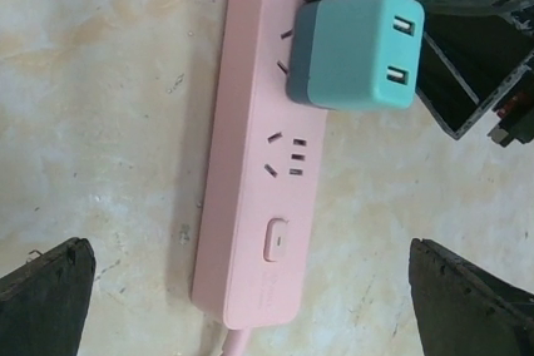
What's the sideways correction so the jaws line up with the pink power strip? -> right 0.8 centimeters
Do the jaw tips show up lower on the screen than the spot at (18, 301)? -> no
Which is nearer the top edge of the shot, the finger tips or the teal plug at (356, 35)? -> the teal plug at (356, 35)
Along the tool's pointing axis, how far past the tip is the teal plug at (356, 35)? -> 8.6 centimeters
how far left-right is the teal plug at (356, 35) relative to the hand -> right 3.9 centimeters
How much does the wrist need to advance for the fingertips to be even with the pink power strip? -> 7.6 centimeters
